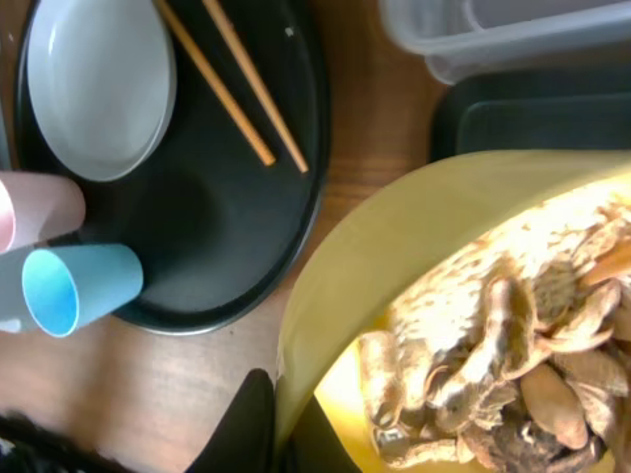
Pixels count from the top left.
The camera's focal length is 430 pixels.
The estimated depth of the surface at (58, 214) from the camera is 0.387 metres.
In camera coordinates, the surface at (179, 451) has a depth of 0.433 metres.
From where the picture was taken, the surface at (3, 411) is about 0.585 metres away.
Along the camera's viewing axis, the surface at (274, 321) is 0.355 metres out.
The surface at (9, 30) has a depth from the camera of 0.436 metres.
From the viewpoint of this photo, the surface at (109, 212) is 0.412 metres away.
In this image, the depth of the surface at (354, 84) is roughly 0.295 metres.
